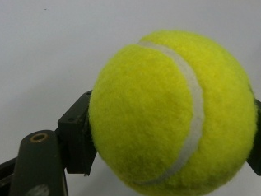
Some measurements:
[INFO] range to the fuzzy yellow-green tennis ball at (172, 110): 4.1 centimetres.
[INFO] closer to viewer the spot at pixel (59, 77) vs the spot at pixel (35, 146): The spot at pixel (35, 146).
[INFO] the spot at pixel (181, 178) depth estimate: 4.5 centimetres.
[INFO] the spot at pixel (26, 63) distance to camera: 17.8 centimetres.
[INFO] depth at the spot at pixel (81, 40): 19.7 centimetres.
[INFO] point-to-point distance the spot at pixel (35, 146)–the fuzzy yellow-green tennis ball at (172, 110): 5.2 centimetres.
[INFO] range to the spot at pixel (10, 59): 17.7 centimetres.
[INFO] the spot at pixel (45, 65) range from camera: 18.0 centimetres.
